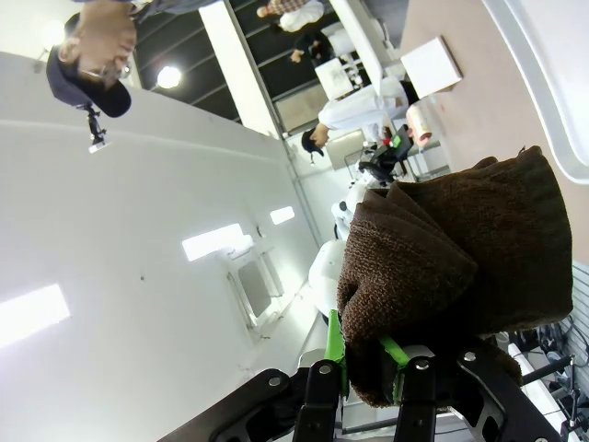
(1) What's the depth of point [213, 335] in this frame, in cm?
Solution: Maybe 252.5 cm.
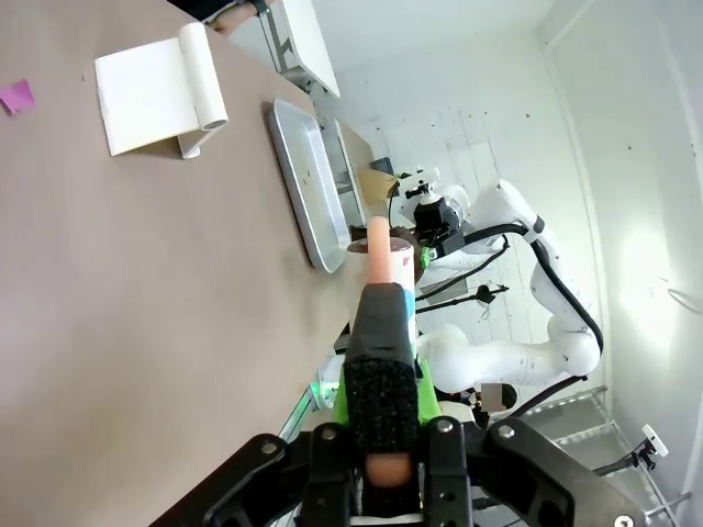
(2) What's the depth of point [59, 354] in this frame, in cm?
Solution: Maybe 21.0 cm.
